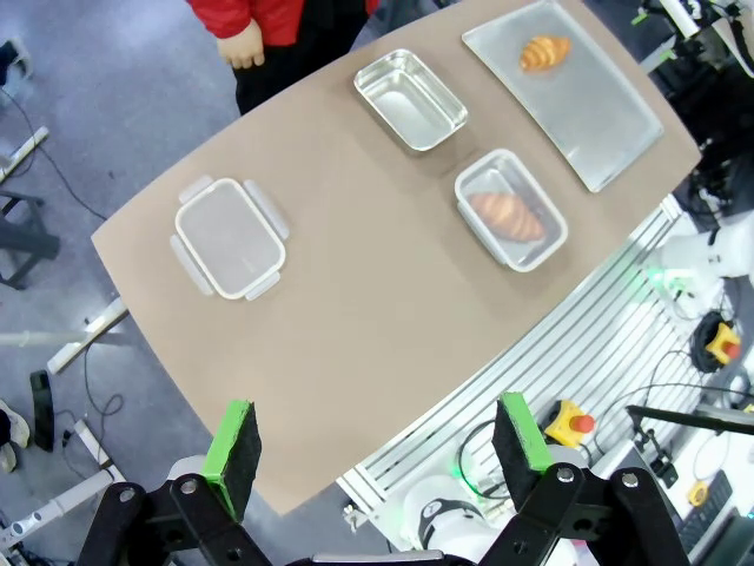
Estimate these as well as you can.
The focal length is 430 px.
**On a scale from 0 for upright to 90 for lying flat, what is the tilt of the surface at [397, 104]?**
87 degrees

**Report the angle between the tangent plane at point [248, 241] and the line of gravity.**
89 degrees

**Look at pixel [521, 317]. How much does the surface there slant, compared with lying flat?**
0 degrees

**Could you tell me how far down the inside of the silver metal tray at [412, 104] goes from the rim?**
5.2 centimetres

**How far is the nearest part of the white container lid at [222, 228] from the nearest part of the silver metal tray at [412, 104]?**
24.3 centimetres

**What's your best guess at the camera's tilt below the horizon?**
82 degrees

